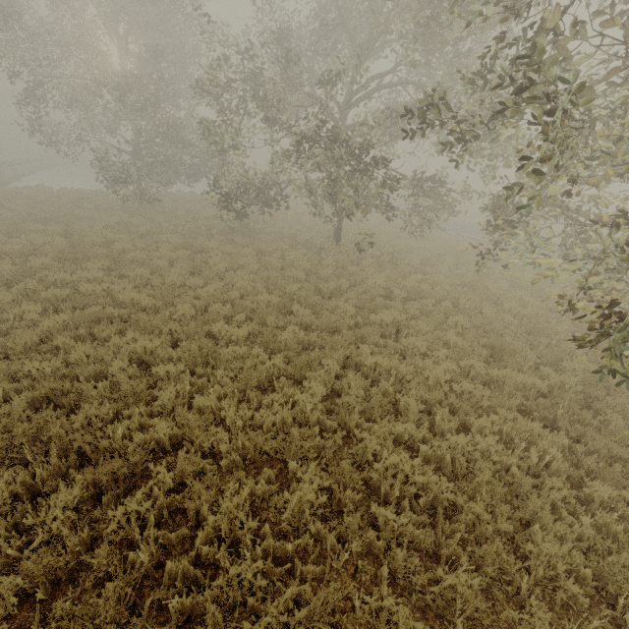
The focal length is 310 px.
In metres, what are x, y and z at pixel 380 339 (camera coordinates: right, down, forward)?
(1.68, 0.64, 7.98)

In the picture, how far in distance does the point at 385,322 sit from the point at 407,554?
5715 mm

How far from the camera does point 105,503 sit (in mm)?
4066

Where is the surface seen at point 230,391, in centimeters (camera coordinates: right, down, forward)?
(-162, 149, 607)

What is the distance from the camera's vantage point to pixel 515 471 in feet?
16.2

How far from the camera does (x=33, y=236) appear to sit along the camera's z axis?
13.1 metres

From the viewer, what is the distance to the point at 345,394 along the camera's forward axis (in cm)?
625

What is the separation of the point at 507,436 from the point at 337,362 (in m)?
3.43

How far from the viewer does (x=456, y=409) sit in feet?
20.8

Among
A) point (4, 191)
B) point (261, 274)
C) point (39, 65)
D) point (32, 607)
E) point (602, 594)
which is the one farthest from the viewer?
point (4, 191)

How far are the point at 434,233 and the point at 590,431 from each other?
1768 centimetres

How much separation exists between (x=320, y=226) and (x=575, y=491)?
18192 mm

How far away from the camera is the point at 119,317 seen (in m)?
8.16

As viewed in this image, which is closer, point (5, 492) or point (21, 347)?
point (5, 492)

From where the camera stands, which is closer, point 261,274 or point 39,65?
point 261,274

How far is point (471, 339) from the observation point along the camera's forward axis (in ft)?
27.6

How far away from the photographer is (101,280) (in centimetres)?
1009

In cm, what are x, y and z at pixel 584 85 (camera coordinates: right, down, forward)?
(325, -276, 379)

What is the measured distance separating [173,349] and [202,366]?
3.67ft

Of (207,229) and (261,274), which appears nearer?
(261,274)

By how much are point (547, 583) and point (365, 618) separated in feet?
7.58

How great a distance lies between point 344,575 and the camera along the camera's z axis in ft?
11.9

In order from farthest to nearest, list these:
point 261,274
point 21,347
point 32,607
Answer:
point 261,274 > point 21,347 > point 32,607
